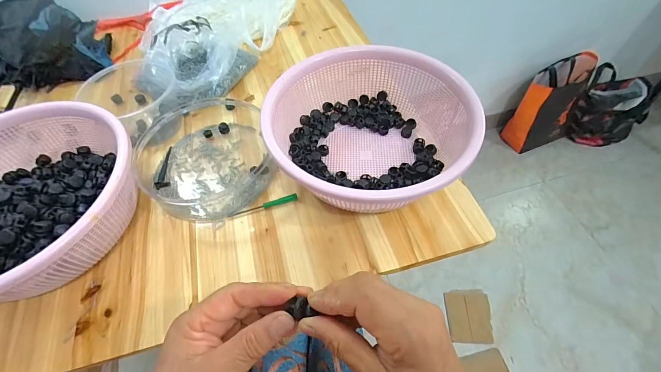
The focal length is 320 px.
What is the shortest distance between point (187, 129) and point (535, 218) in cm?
131.8

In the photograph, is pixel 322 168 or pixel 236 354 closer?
pixel 236 354

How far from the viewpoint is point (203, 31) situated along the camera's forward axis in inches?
24.35

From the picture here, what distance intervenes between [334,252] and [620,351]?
46.46 inches

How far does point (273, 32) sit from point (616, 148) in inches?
60.50

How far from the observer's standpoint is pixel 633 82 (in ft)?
4.469

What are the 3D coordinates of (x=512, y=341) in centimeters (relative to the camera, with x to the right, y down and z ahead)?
(59.8, 51.1, 103.7)

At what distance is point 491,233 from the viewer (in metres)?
0.407

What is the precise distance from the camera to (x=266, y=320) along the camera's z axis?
216 millimetres

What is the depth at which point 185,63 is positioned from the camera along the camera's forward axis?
2.085ft

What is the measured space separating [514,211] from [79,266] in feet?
4.721

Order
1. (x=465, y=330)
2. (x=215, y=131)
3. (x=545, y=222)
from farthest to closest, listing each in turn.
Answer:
(x=545, y=222) → (x=465, y=330) → (x=215, y=131)

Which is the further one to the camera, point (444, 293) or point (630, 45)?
point (630, 45)

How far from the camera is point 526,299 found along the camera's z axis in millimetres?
1111

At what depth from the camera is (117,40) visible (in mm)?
736

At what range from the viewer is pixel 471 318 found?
106.5cm

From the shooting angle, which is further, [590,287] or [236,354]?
[590,287]

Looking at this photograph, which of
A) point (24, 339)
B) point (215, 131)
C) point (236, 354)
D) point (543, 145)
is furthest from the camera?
point (543, 145)

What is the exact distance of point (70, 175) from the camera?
0.439m

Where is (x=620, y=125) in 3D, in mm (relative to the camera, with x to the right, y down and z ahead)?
(1230, -258, 1339)

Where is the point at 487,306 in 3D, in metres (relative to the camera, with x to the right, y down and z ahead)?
(0.541, 0.418, 1.089)

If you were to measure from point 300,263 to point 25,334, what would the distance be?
1.080 ft

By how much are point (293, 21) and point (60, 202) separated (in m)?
0.598
